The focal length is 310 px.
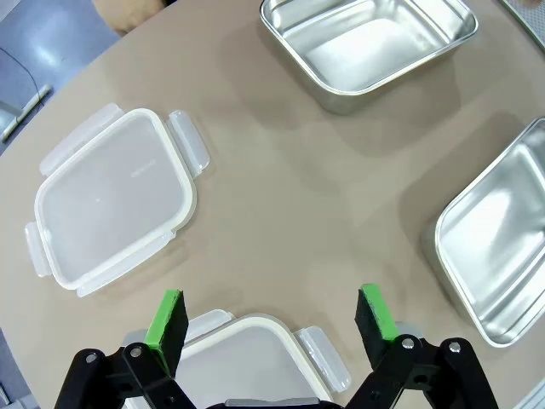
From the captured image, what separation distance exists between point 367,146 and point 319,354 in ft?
0.595

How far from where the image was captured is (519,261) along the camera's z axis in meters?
0.222

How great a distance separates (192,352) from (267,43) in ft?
0.980

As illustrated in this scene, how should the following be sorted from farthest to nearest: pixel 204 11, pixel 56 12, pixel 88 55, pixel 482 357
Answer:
pixel 56 12, pixel 88 55, pixel 204 11, pixel 482 357

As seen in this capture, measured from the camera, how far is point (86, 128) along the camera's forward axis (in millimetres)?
273

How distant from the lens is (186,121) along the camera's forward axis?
269 millimetres

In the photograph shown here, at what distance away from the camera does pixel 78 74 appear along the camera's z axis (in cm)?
30.1

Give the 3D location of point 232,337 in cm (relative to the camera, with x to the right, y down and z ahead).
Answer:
(-3.4, 11.0, 24.7)

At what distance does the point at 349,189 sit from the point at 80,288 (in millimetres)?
269

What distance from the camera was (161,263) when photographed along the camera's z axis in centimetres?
26.2

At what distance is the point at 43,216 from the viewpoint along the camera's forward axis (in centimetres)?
27.8

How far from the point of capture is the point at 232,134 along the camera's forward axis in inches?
10.54

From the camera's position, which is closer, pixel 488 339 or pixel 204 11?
pixel 488 339

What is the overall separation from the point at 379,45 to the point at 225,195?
0.211 meters

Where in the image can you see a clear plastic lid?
[246,358]

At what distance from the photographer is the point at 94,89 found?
29.4 centimetres

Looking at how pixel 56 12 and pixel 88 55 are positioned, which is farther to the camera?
pixel 56 12

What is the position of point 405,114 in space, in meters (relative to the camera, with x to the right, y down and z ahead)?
(0.121, -0.086, 0.254)
